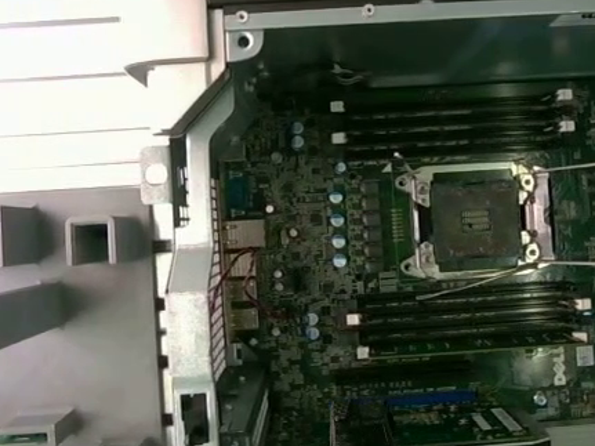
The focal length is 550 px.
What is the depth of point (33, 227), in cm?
36.8
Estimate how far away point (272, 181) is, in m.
0.360
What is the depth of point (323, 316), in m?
0.358
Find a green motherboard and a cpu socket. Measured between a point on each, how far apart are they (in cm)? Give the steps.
Green motherboard: pixel (532, 337), depth ≈ 34.9 cm
Cpu socket: pixel (481, 224), depth ≈ 36.0 cm
Difference across the image ≈ 7.8 cm
Depth difference = 36.0 − 34.9 = 1.1 cm
Total distance = √(difference across the image² + depth difference²) = √(7.8² + 1.1²) = 7.9 cm
